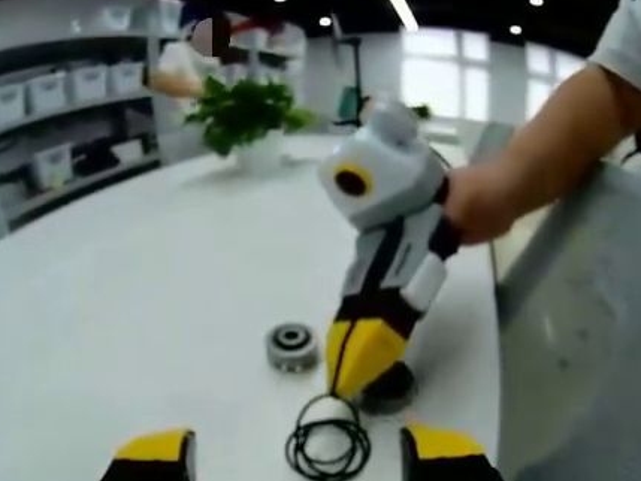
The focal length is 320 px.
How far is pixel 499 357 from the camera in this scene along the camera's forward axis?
9.26 inches

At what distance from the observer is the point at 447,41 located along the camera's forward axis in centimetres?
399.2

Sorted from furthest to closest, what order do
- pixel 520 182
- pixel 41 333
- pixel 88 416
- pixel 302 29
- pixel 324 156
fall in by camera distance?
pixel 302 29 > pixel 324 156 > pixel 41 333 > pixel 520 182 > pixel 88 416

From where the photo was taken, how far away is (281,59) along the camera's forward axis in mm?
3870

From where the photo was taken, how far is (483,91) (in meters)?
4.044

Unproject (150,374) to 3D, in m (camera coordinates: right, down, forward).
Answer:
(-0.140, 0.107, 0.218)

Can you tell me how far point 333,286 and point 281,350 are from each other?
128mm

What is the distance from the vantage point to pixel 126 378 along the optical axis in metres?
0.210

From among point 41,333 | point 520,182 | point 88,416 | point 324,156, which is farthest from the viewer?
point 324,156

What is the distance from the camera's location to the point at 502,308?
32.7 cm

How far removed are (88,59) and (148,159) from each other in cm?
110.2

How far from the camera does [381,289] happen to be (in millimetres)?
190

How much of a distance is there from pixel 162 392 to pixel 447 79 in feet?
17.258

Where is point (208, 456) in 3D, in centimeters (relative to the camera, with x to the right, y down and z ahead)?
(-6.9, 13.3, 15.6)

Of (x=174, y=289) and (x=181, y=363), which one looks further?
(x=174, y=289)

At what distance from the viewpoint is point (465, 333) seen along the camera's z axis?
0.266 metres

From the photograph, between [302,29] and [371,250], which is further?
[302,29]

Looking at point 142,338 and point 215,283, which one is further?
point 215,283

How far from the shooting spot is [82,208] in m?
0.772

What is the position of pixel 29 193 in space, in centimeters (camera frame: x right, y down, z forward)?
(-209.7, -45.2, 158.8)

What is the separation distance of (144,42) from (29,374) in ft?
8.908

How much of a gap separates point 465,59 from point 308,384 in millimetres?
5298

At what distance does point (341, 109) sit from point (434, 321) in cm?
199.1
